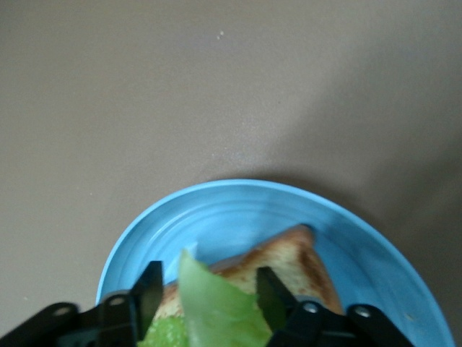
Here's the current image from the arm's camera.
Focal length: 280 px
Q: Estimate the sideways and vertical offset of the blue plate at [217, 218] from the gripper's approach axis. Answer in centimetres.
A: 0.2 cm to the right / 3.2 cm up
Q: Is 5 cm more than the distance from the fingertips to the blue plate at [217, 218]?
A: yes
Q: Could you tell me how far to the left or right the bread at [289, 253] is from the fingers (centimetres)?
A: 3.9 cm to the right
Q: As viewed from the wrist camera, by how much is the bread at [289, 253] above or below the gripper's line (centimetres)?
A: 2.4 cm up
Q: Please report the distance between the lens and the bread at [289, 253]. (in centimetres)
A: 13.7 cm
